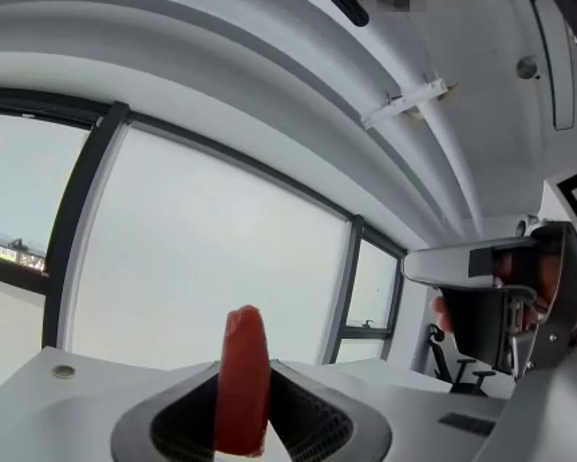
How far into the scene is the point at (296, 143), counting from the camera, in meters?
Answer: 0.92
Depth of the point at (300, 189) from the viewer, in meters?
Answer: 1.26
From where this photo was taken, how far away is the point at (331, 303), in meters?
Answer: 1.43
